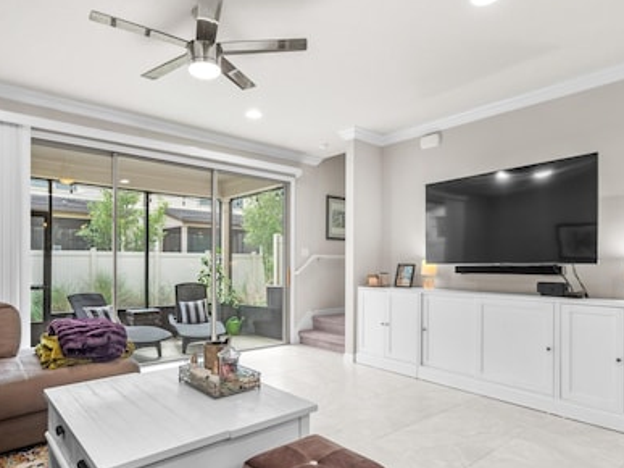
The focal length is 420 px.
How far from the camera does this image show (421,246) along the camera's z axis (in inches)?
189

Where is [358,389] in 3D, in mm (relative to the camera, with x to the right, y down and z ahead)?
(413, 1415, 3694)

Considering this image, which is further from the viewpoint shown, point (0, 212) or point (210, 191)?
point (210, 191)

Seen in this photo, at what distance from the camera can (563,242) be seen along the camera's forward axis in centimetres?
343

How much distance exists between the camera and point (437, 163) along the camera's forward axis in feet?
15.5

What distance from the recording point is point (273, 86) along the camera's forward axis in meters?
3.77

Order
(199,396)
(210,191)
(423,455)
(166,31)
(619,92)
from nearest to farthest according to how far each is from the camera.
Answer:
(199,396) → (423,455) → (166,31) → (619,92) → (210,191)

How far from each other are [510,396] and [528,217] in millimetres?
1501

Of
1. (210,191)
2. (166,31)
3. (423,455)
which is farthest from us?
(210,191)

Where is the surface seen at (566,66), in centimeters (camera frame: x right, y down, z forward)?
(196, -127, 351)

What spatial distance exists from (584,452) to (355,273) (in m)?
2.76

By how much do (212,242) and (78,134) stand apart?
184cm

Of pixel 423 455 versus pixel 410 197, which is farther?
pixel 410 197

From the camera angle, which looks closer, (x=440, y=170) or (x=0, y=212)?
(x=0, y=212)

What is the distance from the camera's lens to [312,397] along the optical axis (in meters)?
3.46

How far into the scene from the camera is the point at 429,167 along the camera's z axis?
15.7 ft

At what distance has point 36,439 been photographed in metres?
2.36

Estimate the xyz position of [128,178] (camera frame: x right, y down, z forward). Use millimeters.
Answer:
(-1992, -579, 4525)

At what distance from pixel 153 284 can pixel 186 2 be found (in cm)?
298

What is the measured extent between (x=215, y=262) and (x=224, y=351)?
315cm

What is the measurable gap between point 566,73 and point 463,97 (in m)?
0.80

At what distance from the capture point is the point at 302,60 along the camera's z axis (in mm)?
3326

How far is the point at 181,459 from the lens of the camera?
1477 millimetres
